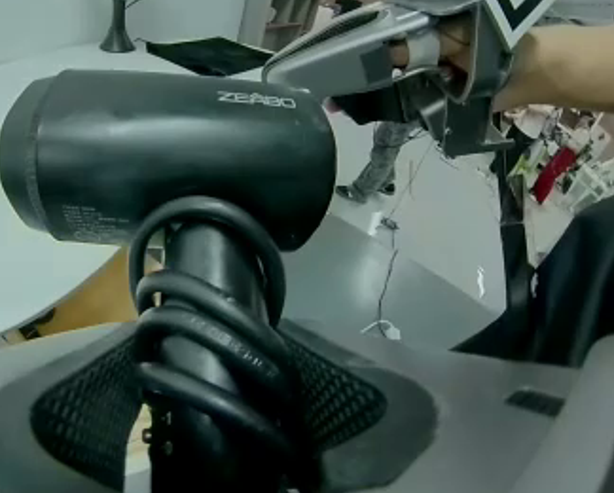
Question: At which pixel can you see a handle, and how far away, in centimetres?
Answer: (215, 347), 7 centimetres

Question: Could you estimate how far point (198, 145) is from the camera? No need to be exact.
Answer: 8 centimetres

